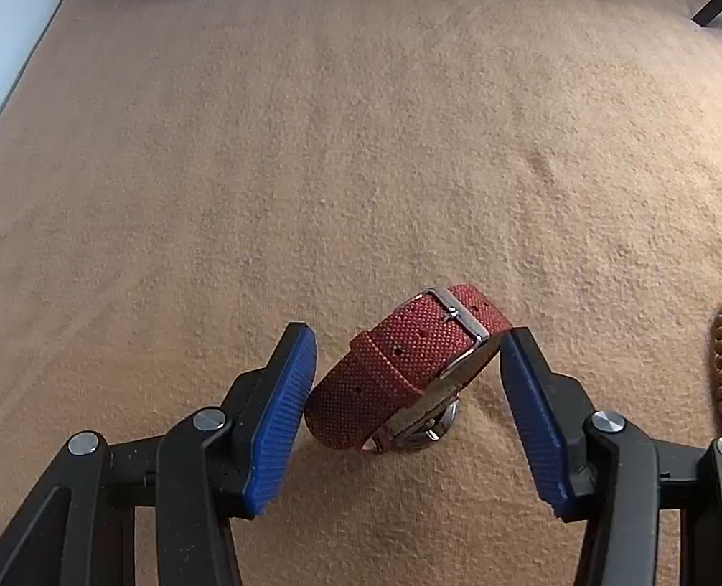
Seen from the camera, the red woven-strap watch at (401, 366) lies at a depth of 10.1 centimetres.
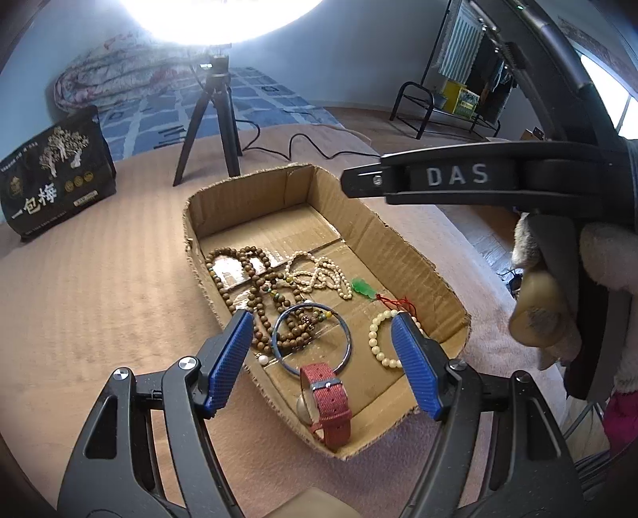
Seen from the camera, the red-strapped watch at (327, 403) lies at a depth of 12.8 centimetres.
